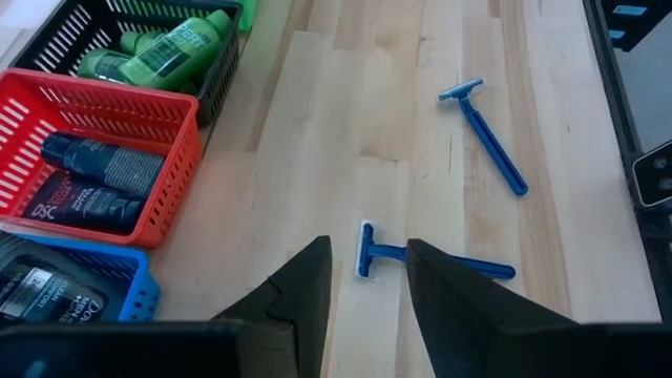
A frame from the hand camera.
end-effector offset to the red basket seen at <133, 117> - left: 173 mm, up: 20 mm, forward: 173 mm
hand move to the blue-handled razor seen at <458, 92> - right: 99 mm, up: 35 mm, forward: 229 mm
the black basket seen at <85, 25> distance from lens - 306 mm
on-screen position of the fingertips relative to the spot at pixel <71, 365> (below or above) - above
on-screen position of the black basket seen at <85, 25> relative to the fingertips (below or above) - above
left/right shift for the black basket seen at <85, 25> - left: 242 mm
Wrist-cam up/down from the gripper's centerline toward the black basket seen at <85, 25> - up
